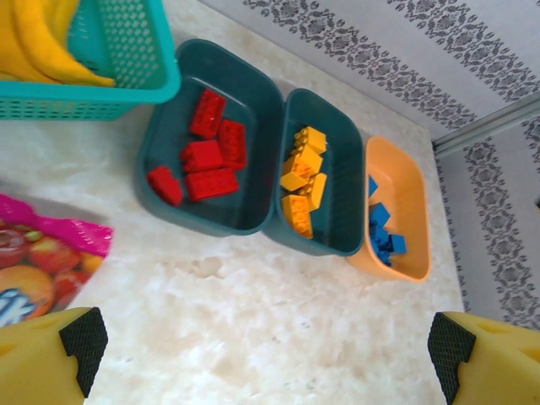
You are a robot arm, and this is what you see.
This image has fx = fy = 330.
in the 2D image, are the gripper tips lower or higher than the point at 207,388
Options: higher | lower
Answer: higher
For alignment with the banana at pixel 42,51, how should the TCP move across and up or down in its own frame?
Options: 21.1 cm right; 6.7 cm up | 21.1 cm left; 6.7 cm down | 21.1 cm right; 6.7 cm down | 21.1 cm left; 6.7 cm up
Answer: 21.1 cm left; 6.7 cm up
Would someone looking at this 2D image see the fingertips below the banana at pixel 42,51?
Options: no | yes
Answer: yes
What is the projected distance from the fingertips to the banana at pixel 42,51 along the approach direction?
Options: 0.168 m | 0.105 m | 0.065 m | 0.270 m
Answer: 0.270 m
